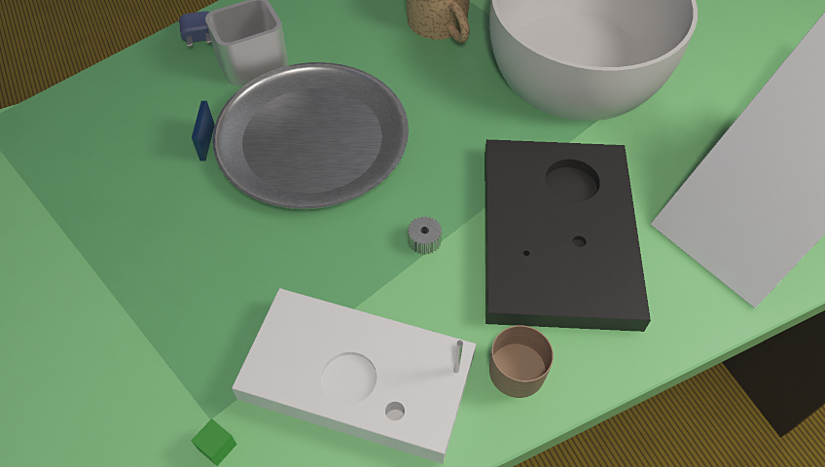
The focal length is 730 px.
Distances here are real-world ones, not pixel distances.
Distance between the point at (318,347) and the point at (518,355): 171 millimeters
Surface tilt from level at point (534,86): 81 deg
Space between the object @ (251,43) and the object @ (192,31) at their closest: 10 millimeters
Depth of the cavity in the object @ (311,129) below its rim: 12 millimeters
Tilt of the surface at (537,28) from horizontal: 0 deg
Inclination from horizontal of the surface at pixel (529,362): 0 deg
